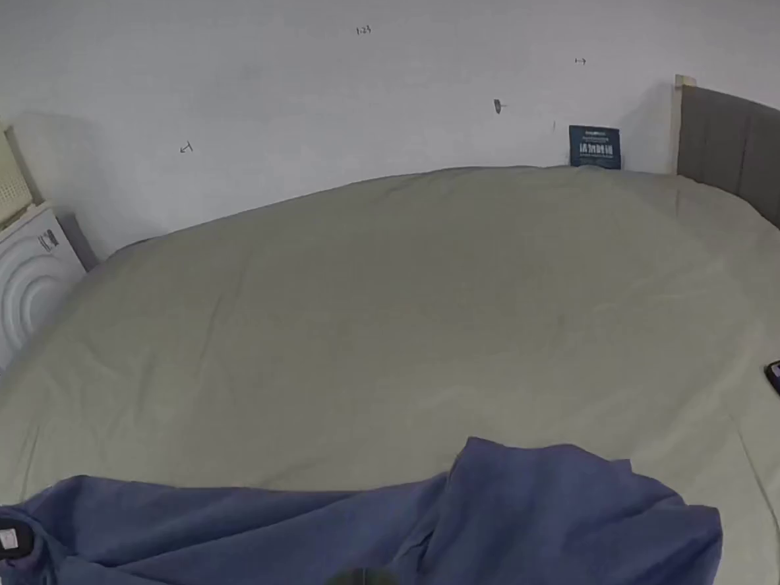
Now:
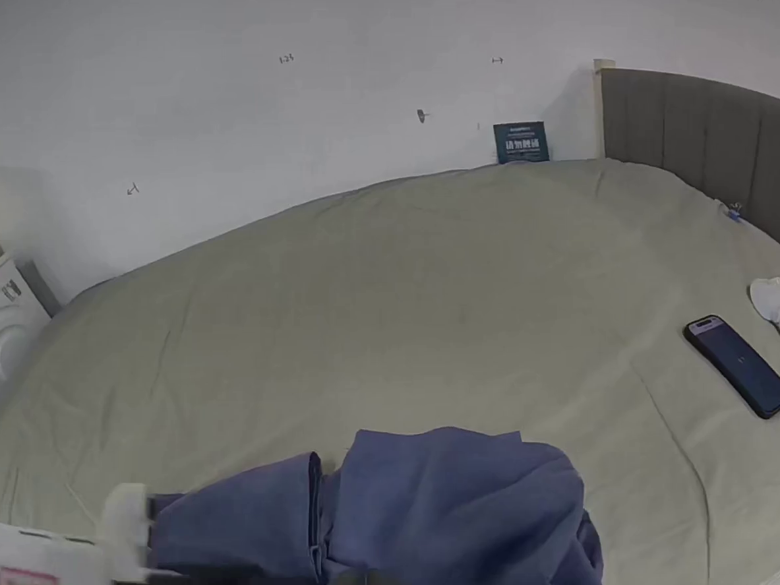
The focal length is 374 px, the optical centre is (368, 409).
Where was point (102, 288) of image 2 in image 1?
[145, 247]
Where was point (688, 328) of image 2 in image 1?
[769, 369]
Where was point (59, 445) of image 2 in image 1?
[88, 409]
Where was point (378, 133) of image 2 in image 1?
[451, 119]
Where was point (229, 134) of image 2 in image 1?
[294, 101]
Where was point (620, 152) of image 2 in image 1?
[694, 172]
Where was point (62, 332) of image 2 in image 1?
[99, 289]
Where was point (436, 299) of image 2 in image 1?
[525, 299]
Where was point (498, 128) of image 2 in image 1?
[573, 129]
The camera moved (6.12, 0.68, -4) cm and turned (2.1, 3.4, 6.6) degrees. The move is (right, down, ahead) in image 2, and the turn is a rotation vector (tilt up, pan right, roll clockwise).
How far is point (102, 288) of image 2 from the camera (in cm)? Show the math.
In image 1: (145, 247)
Lens distortion: too large to triangulate
Depth ≈ 107.3 cm
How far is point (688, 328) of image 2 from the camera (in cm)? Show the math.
In image 1: (769, 369)
Lens distortion: too large to triangulate
Depth ≈ 33.0 cm
